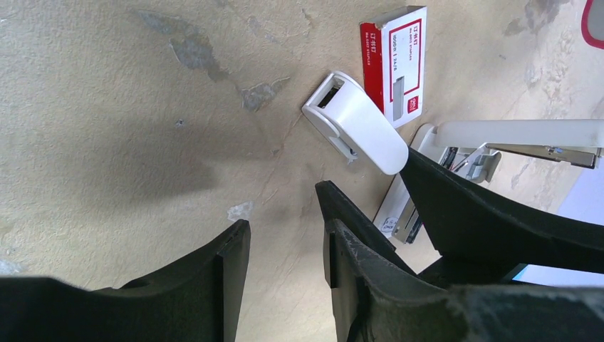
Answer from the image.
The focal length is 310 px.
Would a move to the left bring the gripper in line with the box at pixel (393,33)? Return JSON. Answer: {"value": false}
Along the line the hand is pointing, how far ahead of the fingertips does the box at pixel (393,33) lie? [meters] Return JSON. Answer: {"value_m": 0.089}
